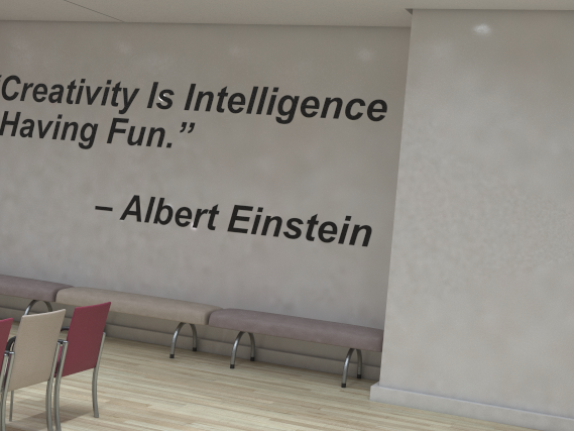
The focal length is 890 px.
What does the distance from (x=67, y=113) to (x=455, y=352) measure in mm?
5296

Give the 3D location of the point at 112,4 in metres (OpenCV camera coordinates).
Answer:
(-1.74, -2.10, 8.95)

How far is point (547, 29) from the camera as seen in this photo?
24.5 feet

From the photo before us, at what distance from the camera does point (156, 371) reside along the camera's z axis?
8.46 meters

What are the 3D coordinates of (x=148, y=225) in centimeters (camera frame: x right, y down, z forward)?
(-153, 11, 992)

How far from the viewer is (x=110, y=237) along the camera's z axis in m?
10.1

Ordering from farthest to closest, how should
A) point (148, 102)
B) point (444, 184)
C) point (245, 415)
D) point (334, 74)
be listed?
1. point (148, 102)
2. point (334, 74)
3. point (444, 184)
4. point (245, 415)

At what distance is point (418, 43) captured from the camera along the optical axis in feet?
25.9

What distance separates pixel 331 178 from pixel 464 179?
1.75 metres

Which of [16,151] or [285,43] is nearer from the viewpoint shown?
[285,43]

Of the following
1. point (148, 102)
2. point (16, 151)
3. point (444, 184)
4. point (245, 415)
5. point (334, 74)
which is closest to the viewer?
point (245, 415)

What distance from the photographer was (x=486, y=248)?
25.2 feet

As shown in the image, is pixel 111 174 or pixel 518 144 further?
pixel 111 174

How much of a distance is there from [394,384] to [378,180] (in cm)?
208

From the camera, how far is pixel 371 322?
8.95m

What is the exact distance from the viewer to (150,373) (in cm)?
836

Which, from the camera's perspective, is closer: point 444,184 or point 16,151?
point 444,184

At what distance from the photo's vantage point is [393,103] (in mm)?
8860

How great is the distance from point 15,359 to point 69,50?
5335 mm

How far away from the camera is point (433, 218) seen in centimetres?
785

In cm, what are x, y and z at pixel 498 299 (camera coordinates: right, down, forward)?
(182, 72, 764)

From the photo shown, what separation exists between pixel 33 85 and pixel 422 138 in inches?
196

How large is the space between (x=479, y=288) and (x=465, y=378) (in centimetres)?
79
